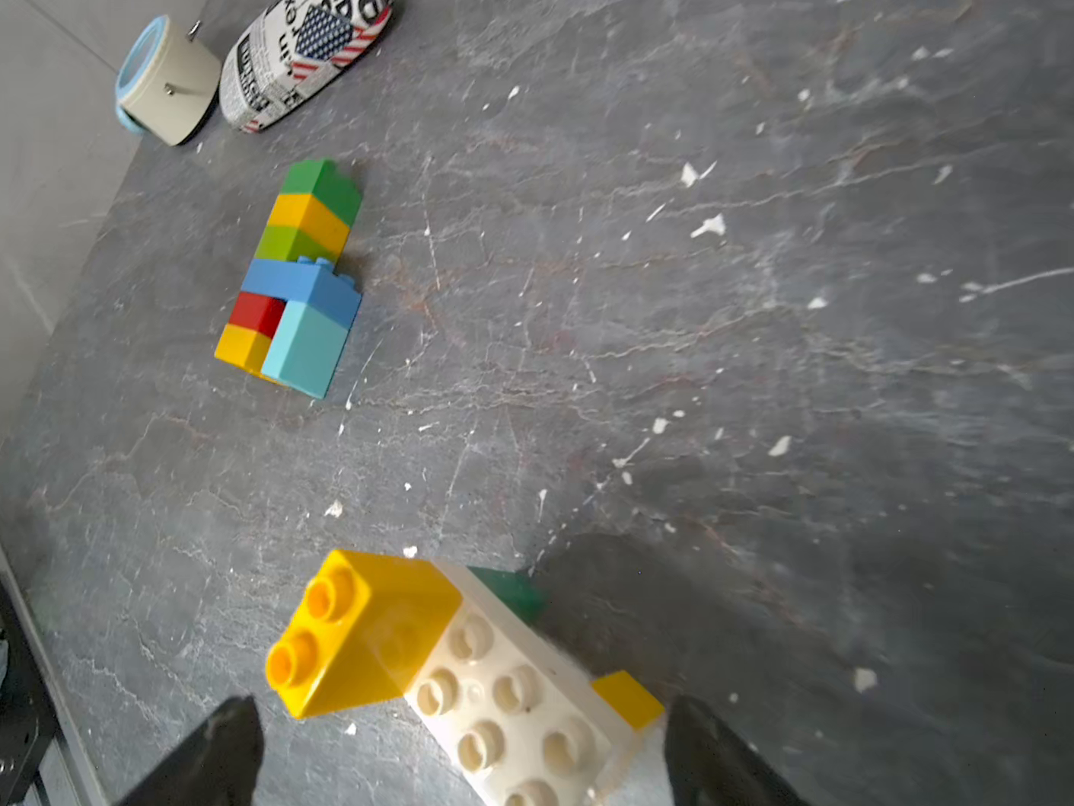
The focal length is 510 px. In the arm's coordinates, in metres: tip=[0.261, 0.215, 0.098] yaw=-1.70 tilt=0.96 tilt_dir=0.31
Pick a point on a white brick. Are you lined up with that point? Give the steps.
White brick: pixel (517, 730)
Spot straight below the gripper: (534, 706)
Error right in the image ≈ -0.004 m
Error up in the image ≈ -0.005 m
Image right, in the arm's axes = (cos(yaw), sin(yaw)) = (cos(-1.70), sin(-1.70)) = (-0.129, -0.992)
Image up, in the arm's axes = (-sin(yaw), cos(yaw)) = (0.992, -0.129)
Move = error right × image right + error up × image up = -0.004 × (-0.129, -0.992) + (-0.005) × (0.992, -0.129) = (-0.004, 0.005) m
Target = tip + move = (0.261, 0.215) + (-0.004, 0.005) = (0.257, 0.220) m
Distance to move = √((-0.004)² + 0.005²) = 0.006 m
Lined up (within 0.02 m)? 0.006 < 0.02, so yes
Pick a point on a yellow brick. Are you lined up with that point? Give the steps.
Yellow brick: pixel (368, 635)
Spot straight below the gripper: (534, 706)
Error right in the image ≈ -0.026 m
Error up in the image ≈ 0.014 m
Image right, in the arm's axes = (cos(yaw), sin(yaw)) = (cos(-1.70), sin(-1.70)) = (-0.129, -0.992)
Image up, in the arm's axes = (-sin(yaw), cos(yaw)) = (0.992, -0.129)
Move = error right × image right + error up × image up = -0.026 × (-0.129, -0.992) + 0.014 × (0.992, -0.129) = (0.017, 0.024) m
Target = tip + move = (0.261, 0.215) + (0.017, 0.024) = (0.278, 0.239) m
Distance to move = √(0.017² + 0.024²) = 0.029 m
Lined up (within 0.02 m)? 0.029 ≥ 0.02, so no
